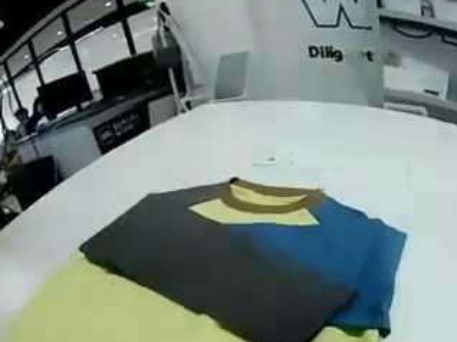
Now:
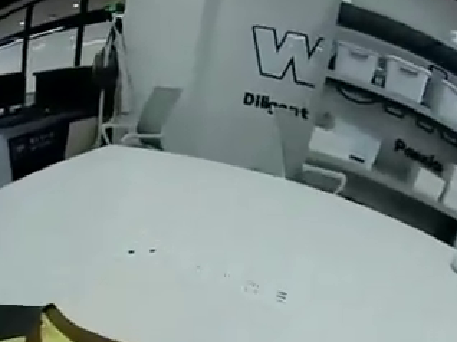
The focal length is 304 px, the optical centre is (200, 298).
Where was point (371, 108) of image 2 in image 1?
[430, 41]
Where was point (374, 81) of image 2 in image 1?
[423, 13]
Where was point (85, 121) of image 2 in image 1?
[162, 99]
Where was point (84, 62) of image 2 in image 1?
[140, 50]
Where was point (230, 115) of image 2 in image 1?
[301, 69]
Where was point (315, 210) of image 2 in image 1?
[411, 125]
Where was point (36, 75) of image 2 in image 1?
[96, 73]
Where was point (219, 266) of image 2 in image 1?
[351, 160]
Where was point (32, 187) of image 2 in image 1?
[149, 139]
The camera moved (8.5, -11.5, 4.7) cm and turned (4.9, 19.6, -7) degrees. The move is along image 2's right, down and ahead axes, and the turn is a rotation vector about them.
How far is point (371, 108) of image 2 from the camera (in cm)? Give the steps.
Match in image 1: (430, 41)
Lens distortion: too large to triangulate
Depth ≈ 173.4 cm
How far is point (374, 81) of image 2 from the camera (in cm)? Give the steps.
Match in image 1: (423, 13)
Lens distortion: too large to triangulate
Depth ≈ 128.7 cm
